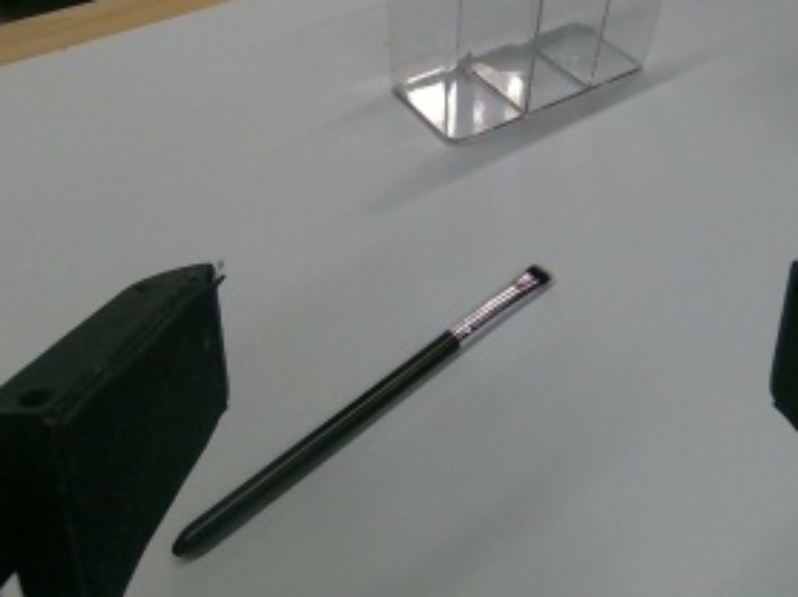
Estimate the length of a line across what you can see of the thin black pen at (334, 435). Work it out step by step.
Physical size ≈ 14.9 cm
Edge pixels: (175, 555), (547, 275)
Size in pixels = √((547 − 175)² + (555 − 275)²) = 466 px
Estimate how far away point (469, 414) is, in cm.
19.7
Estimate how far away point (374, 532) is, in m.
0.173
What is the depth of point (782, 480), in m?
0.183
